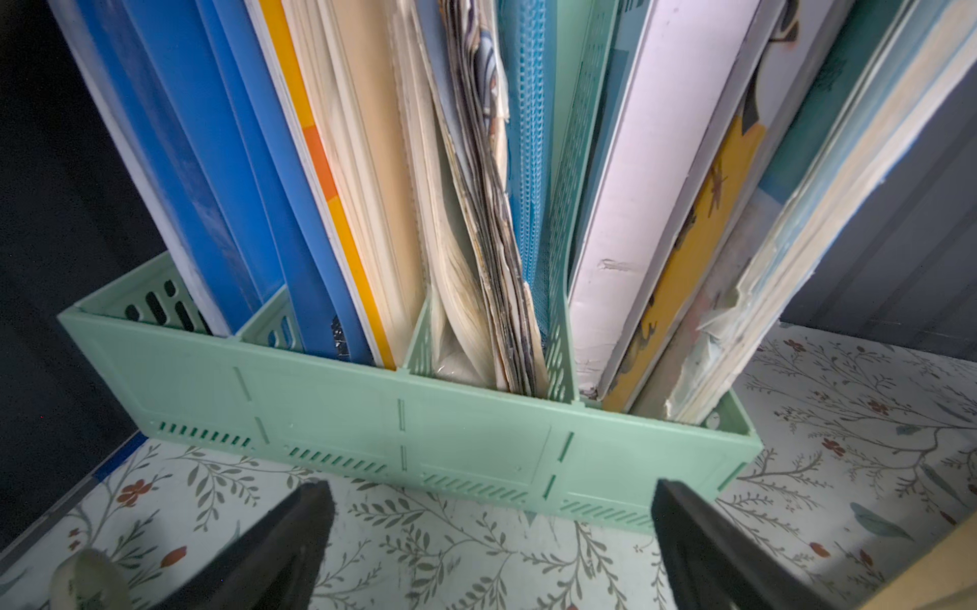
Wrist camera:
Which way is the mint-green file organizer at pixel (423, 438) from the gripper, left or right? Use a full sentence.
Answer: In this image, the mint-green file organizer at pixel (423, 438) sits on the gripper's left.
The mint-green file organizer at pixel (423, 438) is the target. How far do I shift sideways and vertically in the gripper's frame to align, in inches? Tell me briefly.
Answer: You'd move 1.3 in to the left and 1.9 in down.
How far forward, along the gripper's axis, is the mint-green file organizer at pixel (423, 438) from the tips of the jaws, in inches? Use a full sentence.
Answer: The remaining forward travel before the fingers are even with the mint-green file organizer at pixel (423, 438) is 2.5 in.
